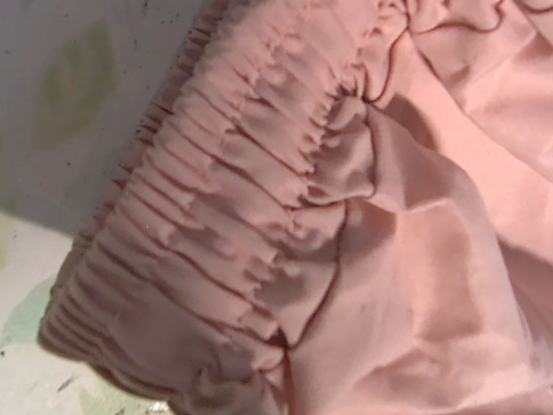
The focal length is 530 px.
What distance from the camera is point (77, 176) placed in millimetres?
133

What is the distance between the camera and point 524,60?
14.0 cm

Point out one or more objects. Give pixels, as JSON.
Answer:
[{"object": "pink shorts", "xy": [503, 219]}]

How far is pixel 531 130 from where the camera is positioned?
15.7 centimetres

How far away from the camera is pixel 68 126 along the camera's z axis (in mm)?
128

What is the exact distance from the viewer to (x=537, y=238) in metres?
0.20

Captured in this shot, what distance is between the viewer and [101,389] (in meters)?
0.15

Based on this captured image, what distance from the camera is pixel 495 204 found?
7.19 inches
